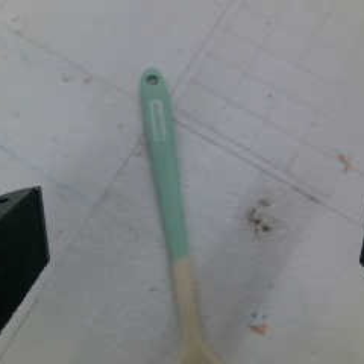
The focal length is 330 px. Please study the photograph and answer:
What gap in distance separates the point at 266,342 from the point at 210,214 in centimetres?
6.8

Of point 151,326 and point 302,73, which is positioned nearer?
point 151,326

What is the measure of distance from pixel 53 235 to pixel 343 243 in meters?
0.152

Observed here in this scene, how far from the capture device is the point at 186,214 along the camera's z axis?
176 millimetres

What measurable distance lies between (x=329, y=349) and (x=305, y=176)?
0.086 metres

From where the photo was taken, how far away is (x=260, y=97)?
0.189 m

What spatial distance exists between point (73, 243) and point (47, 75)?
102 mm

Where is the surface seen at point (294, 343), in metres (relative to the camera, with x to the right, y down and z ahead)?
(0.055, 0.079, 0.162)

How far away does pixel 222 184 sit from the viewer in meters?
0.179

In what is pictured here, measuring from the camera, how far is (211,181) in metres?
0.179

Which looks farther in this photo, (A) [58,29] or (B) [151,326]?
(A) [58,29]

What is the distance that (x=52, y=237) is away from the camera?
0.175m

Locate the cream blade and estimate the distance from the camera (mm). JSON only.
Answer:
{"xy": [169, 199], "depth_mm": 177}

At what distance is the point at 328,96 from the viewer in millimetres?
188

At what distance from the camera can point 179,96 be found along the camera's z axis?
190mm

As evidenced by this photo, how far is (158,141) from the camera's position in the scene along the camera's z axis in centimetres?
18.3

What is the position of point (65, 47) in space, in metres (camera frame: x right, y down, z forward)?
(-0.071, -0.082, 0.198)
